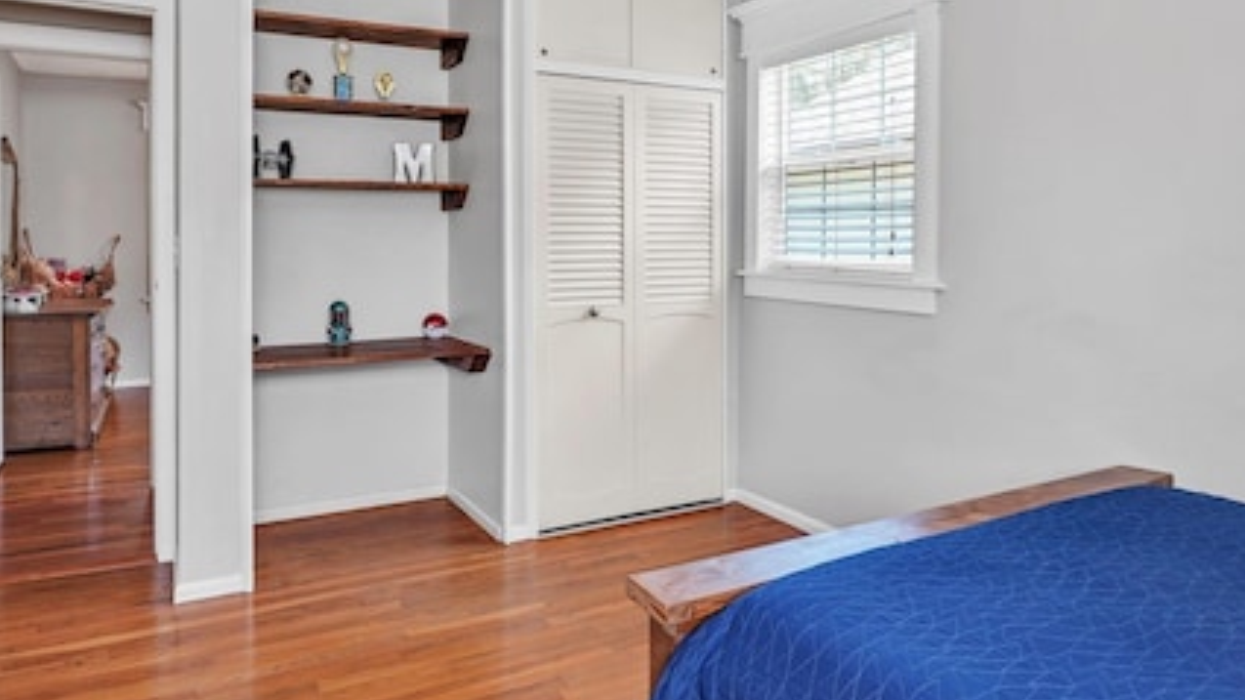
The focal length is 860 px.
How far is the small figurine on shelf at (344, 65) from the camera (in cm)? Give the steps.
Endpoints: (343, 38), (343, 100)
Physical span ≈ 25.4 cm
Span in the image = 100 - 38 = 62 px
Depth = focal length * physical span / span in the image = 860 * 25.4 / 62 = 352.3 cm
